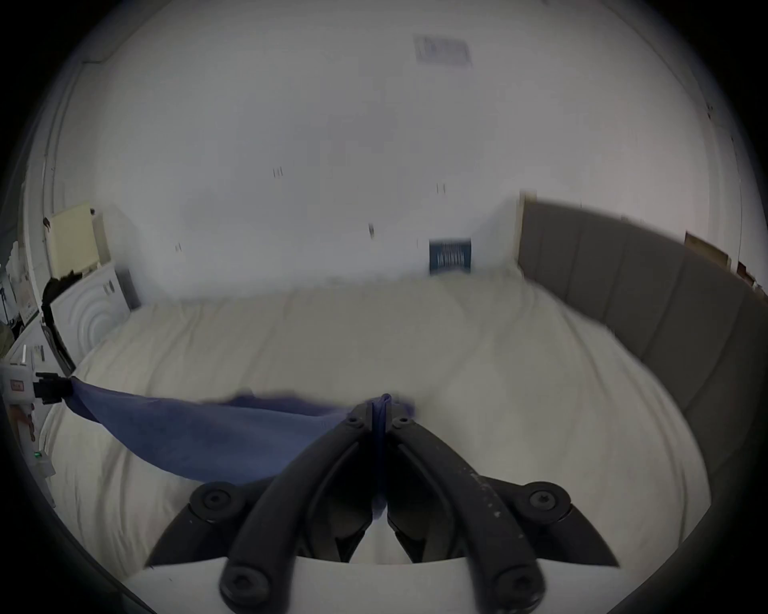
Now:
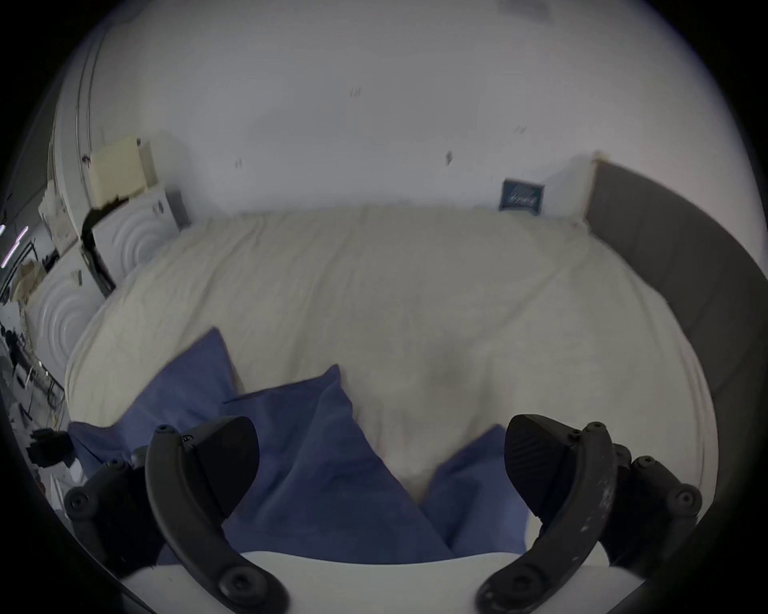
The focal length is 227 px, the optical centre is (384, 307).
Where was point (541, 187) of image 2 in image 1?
[468, 242]
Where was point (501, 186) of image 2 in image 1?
[427, 249]
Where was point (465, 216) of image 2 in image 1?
[390, 290]
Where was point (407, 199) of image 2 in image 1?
[337, 276]
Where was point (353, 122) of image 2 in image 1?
[278, 204]
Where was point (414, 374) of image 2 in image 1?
hidden
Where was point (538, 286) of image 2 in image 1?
[457, 365]
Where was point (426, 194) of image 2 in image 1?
[354, 270]
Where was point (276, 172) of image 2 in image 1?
[213, 257]
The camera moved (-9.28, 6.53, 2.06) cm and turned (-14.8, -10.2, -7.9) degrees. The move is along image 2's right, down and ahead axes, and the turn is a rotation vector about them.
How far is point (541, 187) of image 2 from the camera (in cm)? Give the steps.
In image 1: (468, 242)
Lens distortion: too large to triangulate
Depth by eye ≈ 68.7 cm
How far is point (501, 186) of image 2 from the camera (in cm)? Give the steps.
In image 1: (427, 249)
Lens distortion: too large to triangulate
Depth by eye ≈ 73.7 cm
